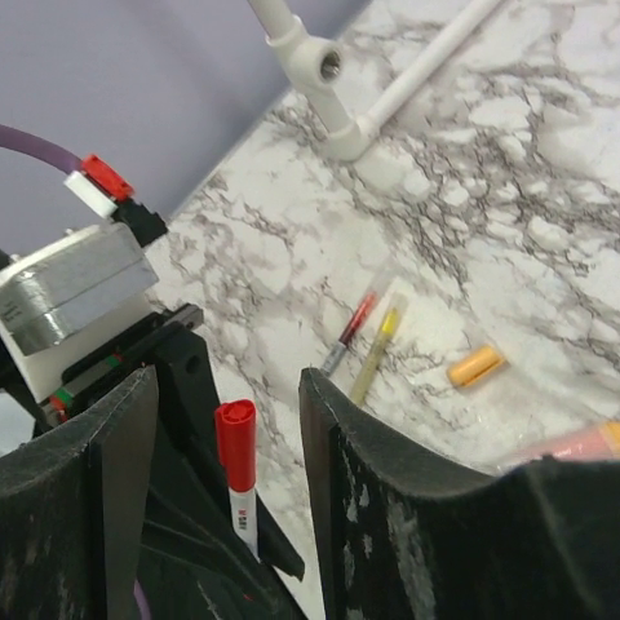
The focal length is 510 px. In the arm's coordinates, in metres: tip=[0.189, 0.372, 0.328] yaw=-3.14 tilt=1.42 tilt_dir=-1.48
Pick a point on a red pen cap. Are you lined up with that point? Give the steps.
Red pen cap: at (235, 419)
Spot straight below the gripper: (440, 516)
Offset right in the picture ~ -0.011 m
Offset up in the picture ~ -0.003 m
Picture right, in the arm's axes = (cos(yaw), sin(yaw)) = (cos(-3.14), sin(-3.14)) = (-1.000, -0.002)
Picture up, in the arm's axes = (-sin(yaw), cos(yaw)) = (0.002, -1.000)
Move = offset right * picture right + offset up * picture up = -0.011 * (-1.000, -0.002) + (-0.003) * (0.002, -1.000) = (0.011, 0.003) m
New position = tip + move = (0.189, 0.372) + (0.011, 0.003) = (0.200, 0.375) m
Length of the move = sqrt(0.011**2 + 0.003**2) = 0.011 m
Lined up (within 0.02 m)? 0.011 < 0.02, so yes
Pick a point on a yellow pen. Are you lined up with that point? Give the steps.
Yellow pen: at (390, 322)
Spot straight below the gripper: (440, 516)
Offset right in the picture ~ -0.011 m
Offset up in the picture ~ 0.167 m
Picture right, in the arm's axes = (cos(yaw), sin(yaw)) = (cos(-3.14), sin(-3.14)) = (-1.000, -0.002)
Picture up, in the arm's axes = (-sin(yaw), cos(yaw)) = (0.002, -1.000)
Move = offset right * picture right + offset up * picture up = -0.011 * (-1.000, -0.002) + 0.167 * (0.002, -1.000) = (0.011, -0.167) m
New position = tip + move = (0.189, 0.372) + (0.011, -0.167) = (0.200, 0.205) m
Length of the move = sqrt(0.011**2 + (-0.167)**2) = 0.167 m
Lined up (within 0.02 m)? 0.167 >= 0.02, so no
